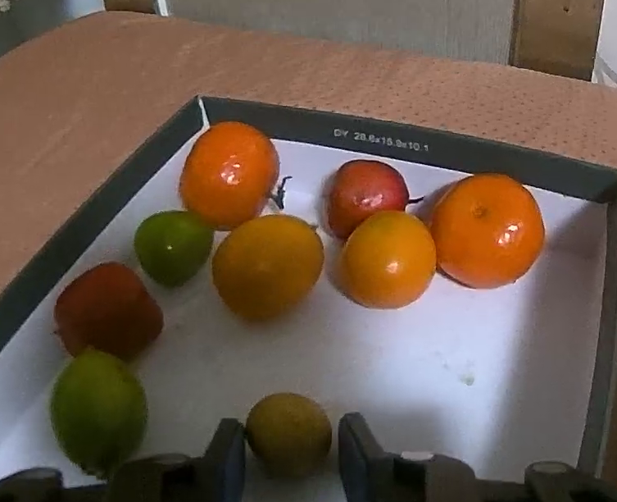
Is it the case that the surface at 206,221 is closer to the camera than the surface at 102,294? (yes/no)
no
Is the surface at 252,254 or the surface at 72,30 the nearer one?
surface at 252,254
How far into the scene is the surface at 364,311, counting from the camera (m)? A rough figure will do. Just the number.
0.21
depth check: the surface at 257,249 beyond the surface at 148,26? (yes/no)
no
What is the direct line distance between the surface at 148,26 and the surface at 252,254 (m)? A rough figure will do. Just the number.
0.31
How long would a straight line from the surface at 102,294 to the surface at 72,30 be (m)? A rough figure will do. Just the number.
0.35
